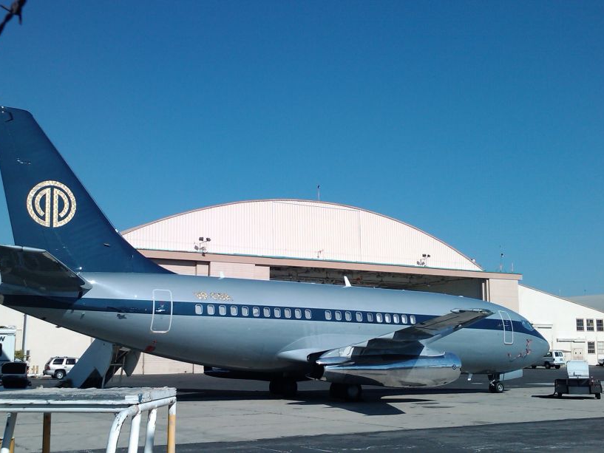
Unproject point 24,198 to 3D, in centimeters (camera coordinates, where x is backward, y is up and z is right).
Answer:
(-1677, 74, -728)

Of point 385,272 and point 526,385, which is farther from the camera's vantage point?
point 385,272

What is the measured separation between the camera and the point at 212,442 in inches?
462

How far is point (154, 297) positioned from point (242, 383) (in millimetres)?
14850

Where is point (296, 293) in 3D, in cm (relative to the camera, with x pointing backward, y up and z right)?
(-2077, -214, -19)

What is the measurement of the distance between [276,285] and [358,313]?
3059mm

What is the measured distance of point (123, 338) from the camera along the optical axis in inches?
684

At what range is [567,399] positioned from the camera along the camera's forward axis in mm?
21840

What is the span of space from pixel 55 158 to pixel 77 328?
4.59 m

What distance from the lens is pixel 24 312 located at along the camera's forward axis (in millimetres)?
16167

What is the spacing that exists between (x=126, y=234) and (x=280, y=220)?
34.1ft

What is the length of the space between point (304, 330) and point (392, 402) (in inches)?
145

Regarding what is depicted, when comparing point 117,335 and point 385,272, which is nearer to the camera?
point 117,335

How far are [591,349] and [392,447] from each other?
60099 mm

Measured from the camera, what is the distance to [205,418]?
50.7 ft

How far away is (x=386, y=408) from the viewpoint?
18.5 meters

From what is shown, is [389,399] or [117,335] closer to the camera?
[117,335]

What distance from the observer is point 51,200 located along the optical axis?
56.3 feet

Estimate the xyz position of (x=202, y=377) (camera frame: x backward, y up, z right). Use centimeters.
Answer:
(-3955, -933, -614)

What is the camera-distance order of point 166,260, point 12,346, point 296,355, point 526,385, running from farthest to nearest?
point 166,260 > point 526,385 > point 12,346 > point 296,355

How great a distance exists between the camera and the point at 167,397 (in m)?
5.49

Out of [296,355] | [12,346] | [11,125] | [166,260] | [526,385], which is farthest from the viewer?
[166,260]

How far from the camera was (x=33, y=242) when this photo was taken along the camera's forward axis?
1682cm
